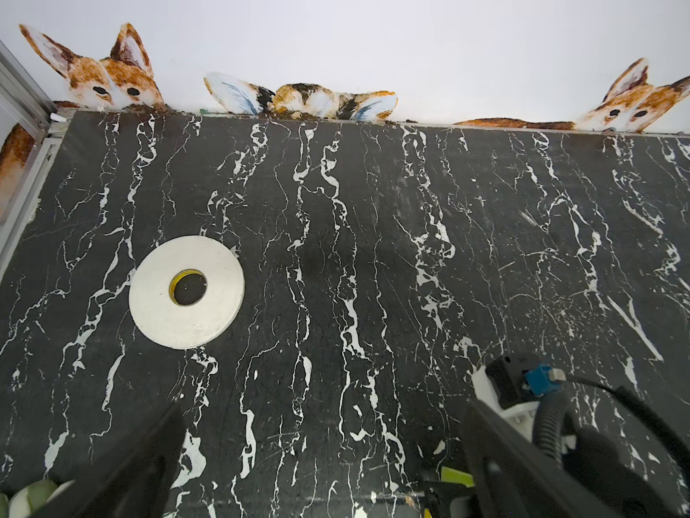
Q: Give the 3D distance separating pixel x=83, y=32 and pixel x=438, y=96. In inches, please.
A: 19.3in
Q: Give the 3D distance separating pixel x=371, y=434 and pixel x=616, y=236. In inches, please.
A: 16.2in
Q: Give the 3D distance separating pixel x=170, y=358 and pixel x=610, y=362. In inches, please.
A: 18.9in
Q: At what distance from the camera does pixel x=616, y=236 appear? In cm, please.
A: 42.1cm
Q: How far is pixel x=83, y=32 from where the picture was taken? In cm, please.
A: 33.7cm
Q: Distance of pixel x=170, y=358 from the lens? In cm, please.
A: 29.0cm
